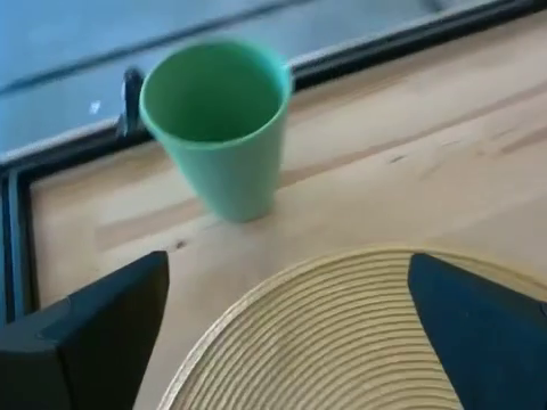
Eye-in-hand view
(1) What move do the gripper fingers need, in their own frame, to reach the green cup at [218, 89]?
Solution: 0.041 m to the left; 0.046 m up; 0.169 m forward
